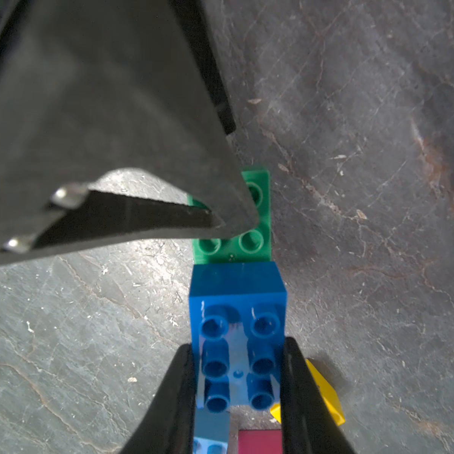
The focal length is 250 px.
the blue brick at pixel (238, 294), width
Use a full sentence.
A gripper closing on the blue brick at pixel (238, 294) needs an opening of about 3.1 centimetres.
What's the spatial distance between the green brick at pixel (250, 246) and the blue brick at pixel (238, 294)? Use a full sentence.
Taking depth into account, the green brick at pixel (250, 246) and the blue brick at pixel (238, 294) are 2.1 centimetres apart.
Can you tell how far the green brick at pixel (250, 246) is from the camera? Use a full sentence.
From the viewpoint of this photo, the green brick at pixel (250, 246) is 9.9 centimetres away.
